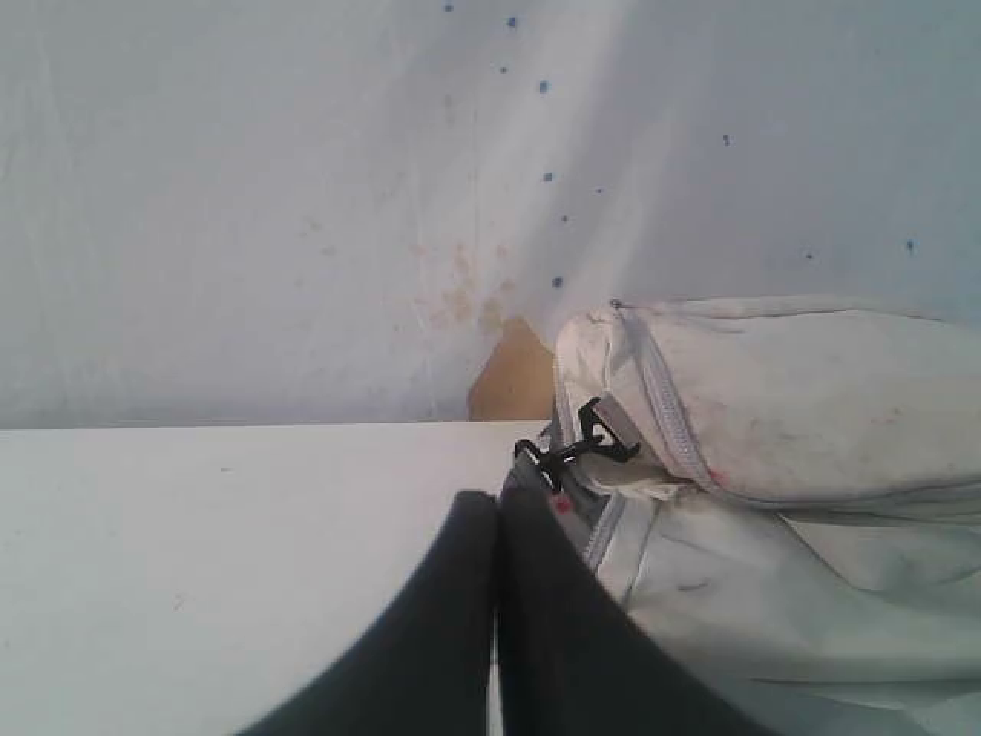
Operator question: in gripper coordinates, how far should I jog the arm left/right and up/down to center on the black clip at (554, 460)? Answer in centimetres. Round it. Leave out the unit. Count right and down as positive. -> (5, 21)
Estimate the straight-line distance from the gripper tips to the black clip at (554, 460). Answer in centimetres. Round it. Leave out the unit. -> 45
